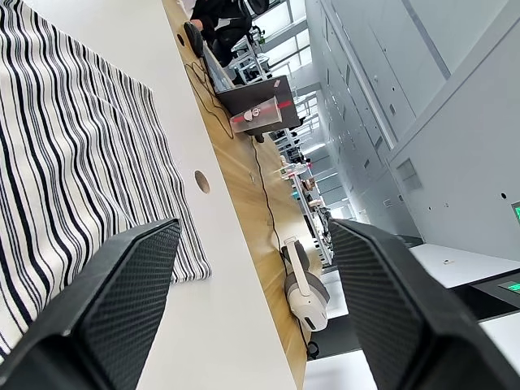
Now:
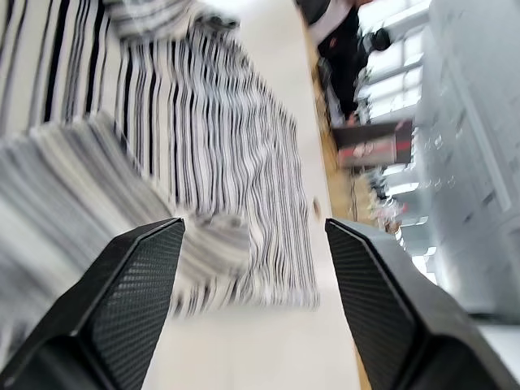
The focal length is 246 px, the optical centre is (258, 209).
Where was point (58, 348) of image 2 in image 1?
on the gripper
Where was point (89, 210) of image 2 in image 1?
out of view
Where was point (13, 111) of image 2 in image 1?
out of view
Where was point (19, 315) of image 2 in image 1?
out of view
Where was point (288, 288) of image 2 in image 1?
hidden
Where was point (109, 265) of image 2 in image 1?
on the gripper
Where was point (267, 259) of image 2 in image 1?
hidden
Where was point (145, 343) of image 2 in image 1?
on the gripper
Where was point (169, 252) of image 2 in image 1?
on the gripper
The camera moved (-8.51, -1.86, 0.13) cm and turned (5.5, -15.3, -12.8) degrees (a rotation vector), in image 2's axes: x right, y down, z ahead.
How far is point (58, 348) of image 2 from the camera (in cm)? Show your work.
Same point in image 1: it moves with the camera, so can't triangulate
Depth: about 5.0 cm
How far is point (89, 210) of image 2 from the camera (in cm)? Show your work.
Same point in image 1: out of view, so can't triangulate
Depth: about 11.6 cm
